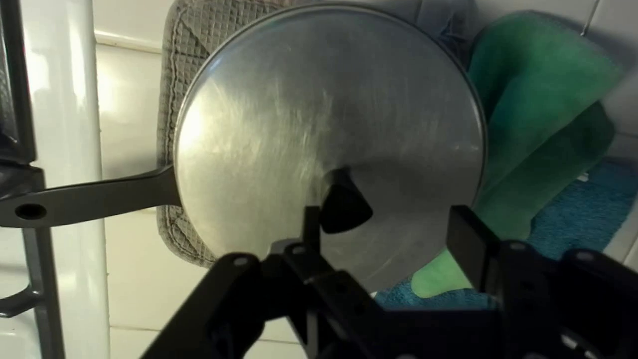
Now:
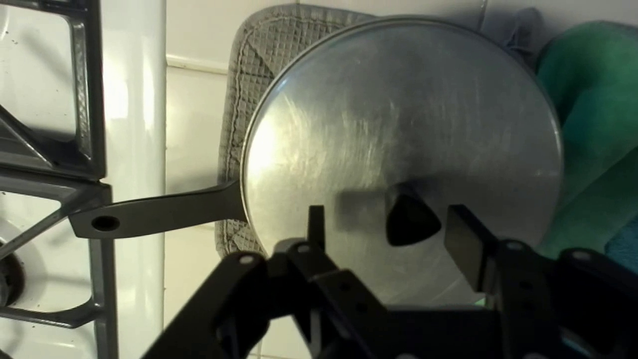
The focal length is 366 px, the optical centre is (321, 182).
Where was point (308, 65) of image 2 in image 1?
[238, 50]
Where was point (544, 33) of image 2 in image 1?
[477, 21]
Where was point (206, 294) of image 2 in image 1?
on the gripper
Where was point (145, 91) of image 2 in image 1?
[72, 69]
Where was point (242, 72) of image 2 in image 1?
[177, 52]
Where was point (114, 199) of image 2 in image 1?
[48, 184]
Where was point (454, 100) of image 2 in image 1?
[384, 89]
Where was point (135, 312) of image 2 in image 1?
[78, 298]
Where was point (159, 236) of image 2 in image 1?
[98, 221]
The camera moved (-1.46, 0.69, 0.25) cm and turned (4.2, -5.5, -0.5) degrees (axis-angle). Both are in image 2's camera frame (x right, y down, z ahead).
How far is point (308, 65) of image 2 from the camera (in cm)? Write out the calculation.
In image 1: (238, 50)
Lens distortion: small
With the camera's turn undone = (238, 50) rotated by (-4.2, 5.5, 0.5) degrees = (277, 81)
Parallax in x = 277 − 308 = -31 px
Pixels from centre = 277 − 321 = -44 px
Depth = (focal length × move right − pixels from centre × move ahead) ÷ parallax = (366 × (-1.46) − (-44) × 0.25) ÷ (-31) = (-534.36 − (-11)) ÷ (-31) = -523.36 ÷ (-31) = 16.9 cm
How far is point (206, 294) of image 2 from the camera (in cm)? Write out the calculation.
In image 1: it moves with the camera, so can't triangulate
Depth ≈ 9.9 cm
